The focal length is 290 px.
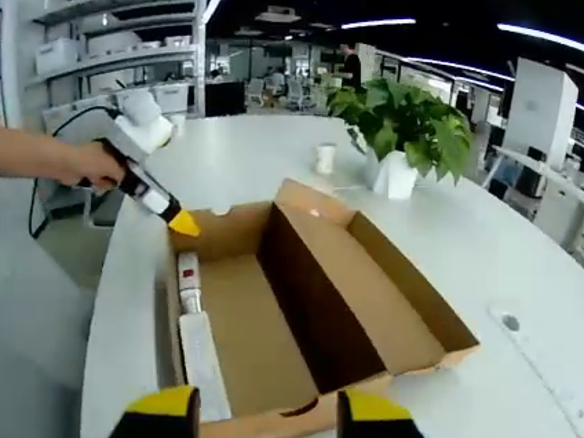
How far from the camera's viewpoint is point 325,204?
466 millimetres

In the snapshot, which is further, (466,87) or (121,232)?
(466,87)

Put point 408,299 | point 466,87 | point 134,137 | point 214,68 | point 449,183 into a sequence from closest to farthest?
point 134,137, point 408,299, point 449,183, point 466,87, point 214,68

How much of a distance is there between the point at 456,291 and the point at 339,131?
1180 mm

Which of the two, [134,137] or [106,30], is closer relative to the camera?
[134,137]

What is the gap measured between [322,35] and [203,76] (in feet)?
16.45

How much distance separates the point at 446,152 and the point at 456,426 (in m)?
0.54

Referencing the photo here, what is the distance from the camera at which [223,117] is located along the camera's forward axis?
1588mm

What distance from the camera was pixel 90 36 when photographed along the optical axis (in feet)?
7.37

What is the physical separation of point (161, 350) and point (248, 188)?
465mm

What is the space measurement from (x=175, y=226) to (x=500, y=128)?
5965 mm

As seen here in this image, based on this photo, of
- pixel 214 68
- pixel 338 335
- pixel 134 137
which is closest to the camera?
pixel 338 335

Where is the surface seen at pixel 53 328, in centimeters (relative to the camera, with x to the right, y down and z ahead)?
(-28.1, 12.0, 23.8)

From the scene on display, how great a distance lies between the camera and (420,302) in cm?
34.4

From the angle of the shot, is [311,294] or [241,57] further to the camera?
[241,57]

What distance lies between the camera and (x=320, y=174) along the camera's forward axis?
82.0 cm

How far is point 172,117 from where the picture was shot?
3.905ft

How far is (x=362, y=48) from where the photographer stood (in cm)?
535.6

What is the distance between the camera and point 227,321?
0.33 meters

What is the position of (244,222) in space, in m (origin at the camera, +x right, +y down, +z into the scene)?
(-0.068, 0.005, 0.414)

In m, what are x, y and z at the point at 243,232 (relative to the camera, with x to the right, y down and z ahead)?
(-0.071, 0.019, 0.419)

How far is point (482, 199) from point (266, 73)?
6.21 metres

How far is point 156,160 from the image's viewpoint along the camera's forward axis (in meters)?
0.85
